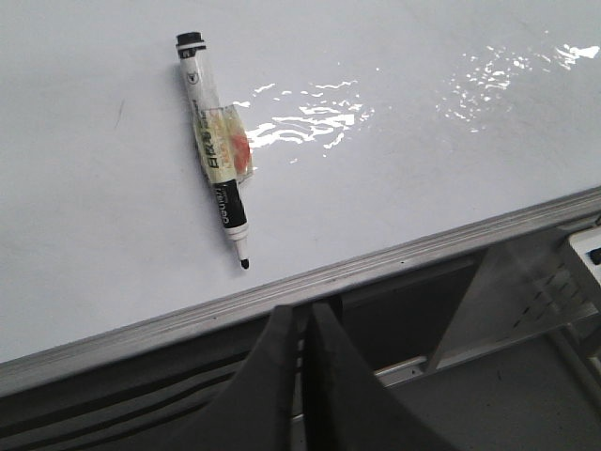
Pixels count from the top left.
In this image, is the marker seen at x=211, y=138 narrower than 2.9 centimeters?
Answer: yes
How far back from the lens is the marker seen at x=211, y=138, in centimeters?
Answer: 25.2
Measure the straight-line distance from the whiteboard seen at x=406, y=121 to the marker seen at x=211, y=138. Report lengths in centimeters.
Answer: 13.1
